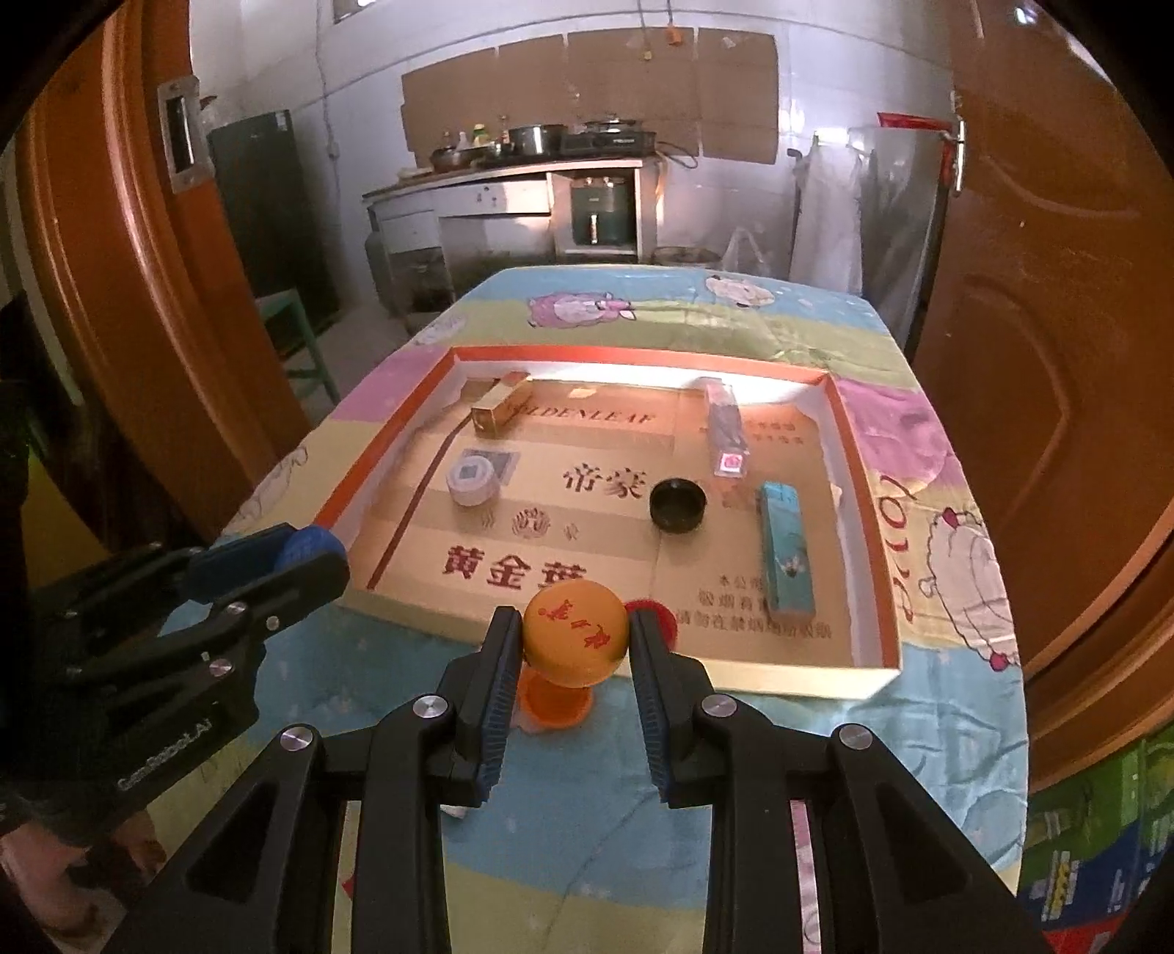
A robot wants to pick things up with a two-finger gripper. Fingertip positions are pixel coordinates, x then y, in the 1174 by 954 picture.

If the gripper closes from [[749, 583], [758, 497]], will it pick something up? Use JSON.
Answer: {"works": false, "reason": "misses"}

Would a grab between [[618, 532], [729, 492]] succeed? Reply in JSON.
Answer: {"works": true}

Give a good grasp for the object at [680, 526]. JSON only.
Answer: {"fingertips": [[630, 505], [723, 517]]}

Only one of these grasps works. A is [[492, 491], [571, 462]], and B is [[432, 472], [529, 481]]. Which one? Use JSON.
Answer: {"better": "B", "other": "finger_hits_object"}

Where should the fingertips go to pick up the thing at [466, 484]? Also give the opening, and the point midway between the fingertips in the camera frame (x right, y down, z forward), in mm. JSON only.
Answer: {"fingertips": [[435, 500], [514, 472]], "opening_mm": 51, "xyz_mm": [-63, -10, 267]}

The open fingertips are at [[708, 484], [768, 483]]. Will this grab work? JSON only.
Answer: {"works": false, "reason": "slips"}

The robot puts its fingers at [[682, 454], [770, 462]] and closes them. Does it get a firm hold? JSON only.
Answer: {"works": true}

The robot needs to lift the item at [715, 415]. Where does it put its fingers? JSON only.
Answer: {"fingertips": [[690, 427], [753, 431]]}

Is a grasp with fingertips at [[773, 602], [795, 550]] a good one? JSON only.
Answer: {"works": false, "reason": "too_narrow"}

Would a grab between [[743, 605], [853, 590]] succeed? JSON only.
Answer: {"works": false, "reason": "blocked"}

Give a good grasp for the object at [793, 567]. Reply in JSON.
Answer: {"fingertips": [[742, 550], [820, 554]]}

